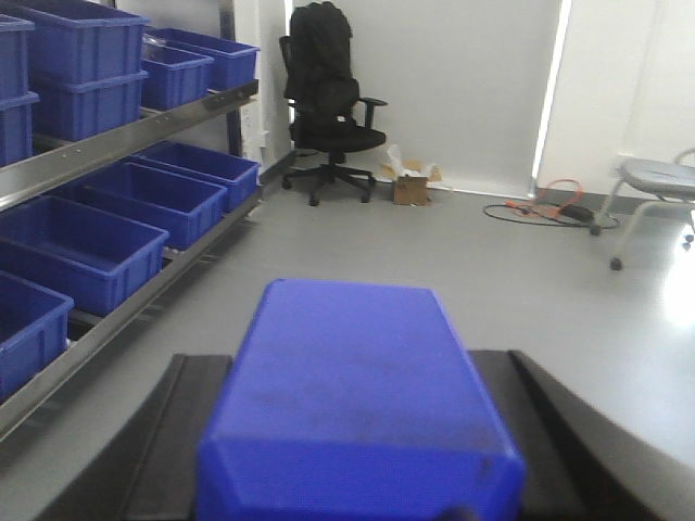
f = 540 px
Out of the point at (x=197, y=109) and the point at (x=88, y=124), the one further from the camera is the point at (x=197, y=109).
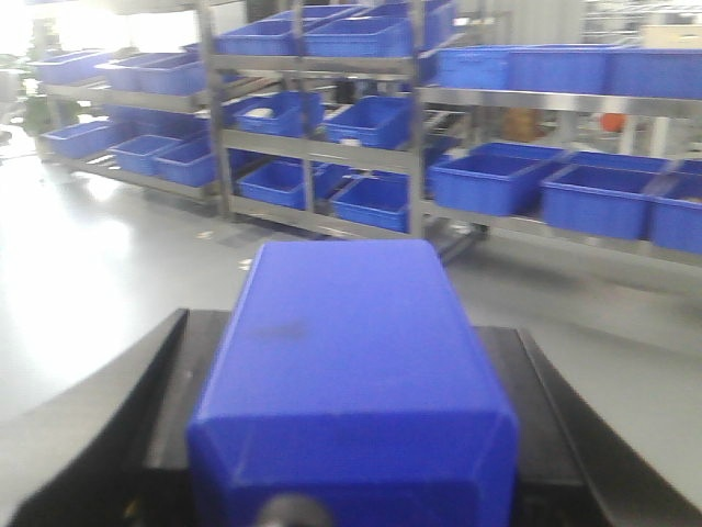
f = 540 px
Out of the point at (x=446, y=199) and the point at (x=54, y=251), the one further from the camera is the point at (x=54, y=251).
